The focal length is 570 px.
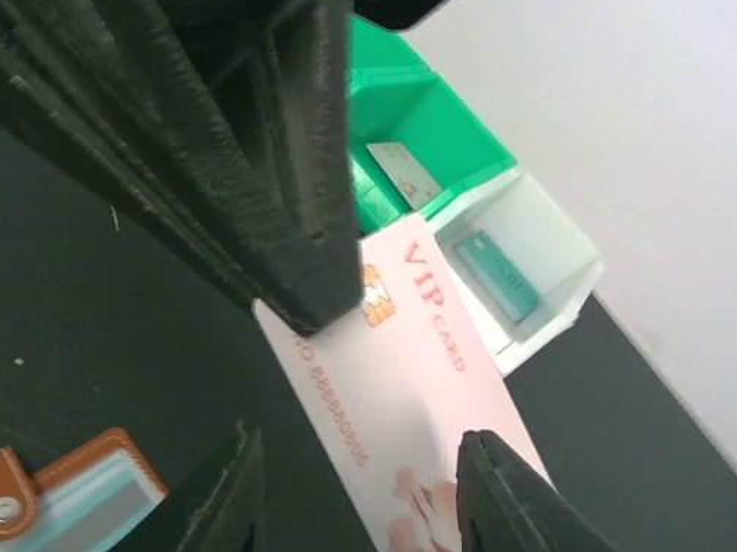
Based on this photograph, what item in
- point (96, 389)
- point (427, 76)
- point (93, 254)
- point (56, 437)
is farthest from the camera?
point (427, 76)

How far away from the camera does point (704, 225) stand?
57.1 centimetres

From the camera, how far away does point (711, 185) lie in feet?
1.837

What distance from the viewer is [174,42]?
0.266ft

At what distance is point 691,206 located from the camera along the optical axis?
22.64 inches

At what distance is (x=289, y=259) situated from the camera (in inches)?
3.75

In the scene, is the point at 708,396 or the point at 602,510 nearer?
the point at 602,510

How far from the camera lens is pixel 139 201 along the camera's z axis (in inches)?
3.69

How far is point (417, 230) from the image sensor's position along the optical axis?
0.424 ft

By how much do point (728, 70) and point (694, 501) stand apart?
0.393 m

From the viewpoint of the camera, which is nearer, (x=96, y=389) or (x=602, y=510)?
(x=96, y=389)

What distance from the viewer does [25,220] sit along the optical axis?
11.56 inches

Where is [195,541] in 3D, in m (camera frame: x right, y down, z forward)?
(-0.019, 0.029, 0.061)

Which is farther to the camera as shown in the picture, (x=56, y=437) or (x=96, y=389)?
(x=96, y=389)

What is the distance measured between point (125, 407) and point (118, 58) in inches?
9.01

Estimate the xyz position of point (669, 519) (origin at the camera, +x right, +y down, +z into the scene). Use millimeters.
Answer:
(245, 198, 474)

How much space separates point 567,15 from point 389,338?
0.613 m

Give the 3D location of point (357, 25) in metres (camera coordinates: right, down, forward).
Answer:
(-0.011, -0.251, 0.564)

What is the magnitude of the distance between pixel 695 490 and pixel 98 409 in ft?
1.679

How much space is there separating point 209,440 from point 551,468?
10.36 inches

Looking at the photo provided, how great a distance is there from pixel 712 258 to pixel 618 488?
0.261 m

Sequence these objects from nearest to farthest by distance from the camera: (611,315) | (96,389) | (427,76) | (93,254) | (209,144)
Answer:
1. (209,144)
2. (96,389)
3. (93,254)
4. (427,76)
5. (611,315)

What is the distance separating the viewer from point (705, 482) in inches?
21.44
